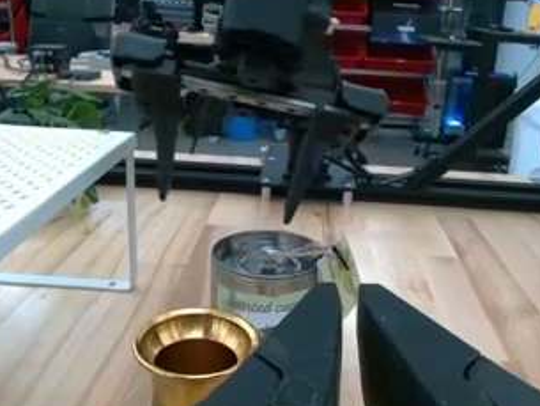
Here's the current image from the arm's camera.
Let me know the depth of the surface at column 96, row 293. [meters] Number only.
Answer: 0.498
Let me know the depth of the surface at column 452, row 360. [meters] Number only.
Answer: 0.071
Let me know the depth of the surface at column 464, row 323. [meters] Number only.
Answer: 0.471
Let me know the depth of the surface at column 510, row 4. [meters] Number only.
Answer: 3.499
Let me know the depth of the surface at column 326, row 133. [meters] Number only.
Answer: 0.372
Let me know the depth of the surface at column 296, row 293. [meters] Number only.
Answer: 0.348
